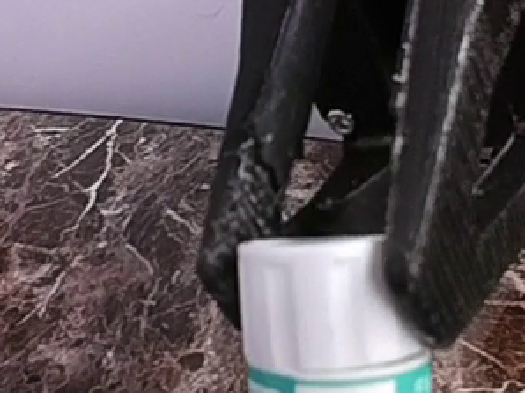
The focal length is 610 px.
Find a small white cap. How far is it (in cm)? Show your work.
Location: (321, 316)
Edges: (242, 310), (393, 303)
Size in the image = sqrt((393 - 242)**2 + (310 - 303)**2) = 151 px
Real size ~ 1.7 cm
Distance = focal length * real size / size in the image = 610 * 1.7 / 151 = 6.9 cm
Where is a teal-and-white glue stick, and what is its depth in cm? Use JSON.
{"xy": [340, 372], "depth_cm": 6.3}
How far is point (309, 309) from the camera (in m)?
0.064
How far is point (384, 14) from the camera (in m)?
0.121
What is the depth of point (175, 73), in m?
0.666
